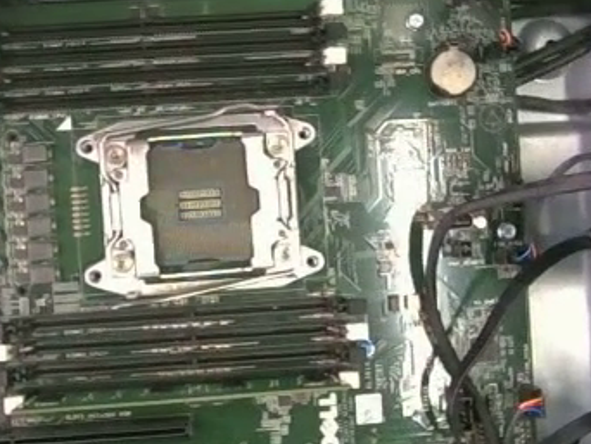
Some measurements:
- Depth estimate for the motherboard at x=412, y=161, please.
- 30.9 centimetres
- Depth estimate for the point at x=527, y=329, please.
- 31.5 centimetres
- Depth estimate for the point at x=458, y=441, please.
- 30.2 centimetres
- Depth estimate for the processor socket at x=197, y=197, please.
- 29.3 centimetres
